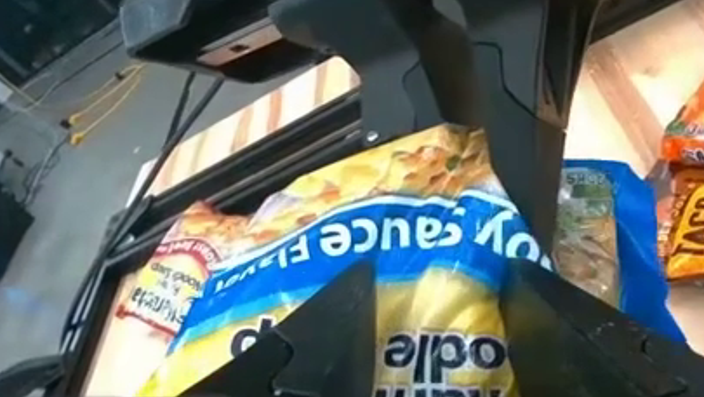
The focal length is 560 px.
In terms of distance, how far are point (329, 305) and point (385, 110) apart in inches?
2.53

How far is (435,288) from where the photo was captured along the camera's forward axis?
0.10 m

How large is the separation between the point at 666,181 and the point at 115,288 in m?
0.49

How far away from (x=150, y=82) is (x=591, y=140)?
154.54 inches

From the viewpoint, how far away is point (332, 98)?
1.810 ft

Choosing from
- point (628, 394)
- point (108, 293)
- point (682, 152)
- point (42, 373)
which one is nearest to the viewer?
point (628, 394)

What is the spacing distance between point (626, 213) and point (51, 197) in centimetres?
392.1

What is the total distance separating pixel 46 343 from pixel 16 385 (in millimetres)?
2266

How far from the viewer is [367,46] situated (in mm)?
133

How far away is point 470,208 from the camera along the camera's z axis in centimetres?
11.0

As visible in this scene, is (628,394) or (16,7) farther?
(16,7)

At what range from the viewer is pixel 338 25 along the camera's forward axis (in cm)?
13.1

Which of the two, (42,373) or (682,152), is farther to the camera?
(42,373)

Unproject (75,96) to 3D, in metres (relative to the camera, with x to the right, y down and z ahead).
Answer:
(-2.134, -0.793, 4.514)

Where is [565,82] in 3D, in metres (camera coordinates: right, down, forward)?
(0.049, -0.027, 0.125)

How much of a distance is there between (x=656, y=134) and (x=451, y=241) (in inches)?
10.41

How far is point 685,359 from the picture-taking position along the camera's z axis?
6.4 cm

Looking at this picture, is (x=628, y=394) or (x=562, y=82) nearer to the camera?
(x=628, y=394)

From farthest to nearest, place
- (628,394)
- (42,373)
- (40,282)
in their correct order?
1. (40,282)
2. (42,373)
3. (628,394)

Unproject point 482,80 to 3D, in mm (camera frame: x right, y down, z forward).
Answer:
(28, -25, 118)

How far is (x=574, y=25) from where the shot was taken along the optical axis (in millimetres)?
132

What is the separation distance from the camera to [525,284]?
0.09 metres

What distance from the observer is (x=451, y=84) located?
0.432ft
